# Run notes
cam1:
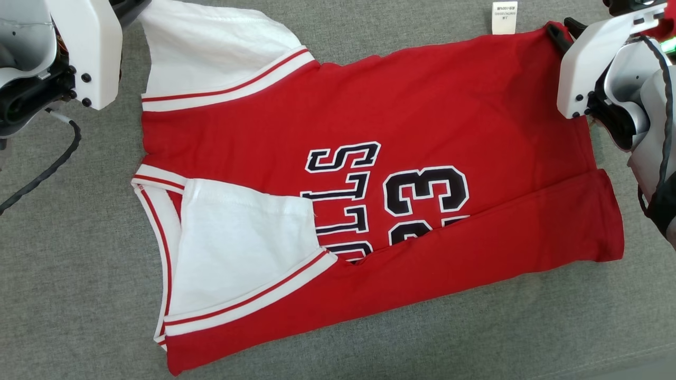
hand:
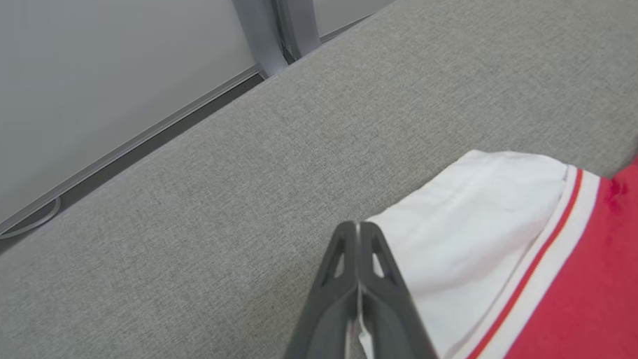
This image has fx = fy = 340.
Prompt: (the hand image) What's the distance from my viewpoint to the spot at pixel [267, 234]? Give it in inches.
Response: 7.5 inches

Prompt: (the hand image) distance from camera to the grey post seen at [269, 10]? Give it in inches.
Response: 19.7 inches

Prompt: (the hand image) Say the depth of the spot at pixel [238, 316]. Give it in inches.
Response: 6.8 inches

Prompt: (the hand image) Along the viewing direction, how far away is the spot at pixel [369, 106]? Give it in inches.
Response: 8.5 inches

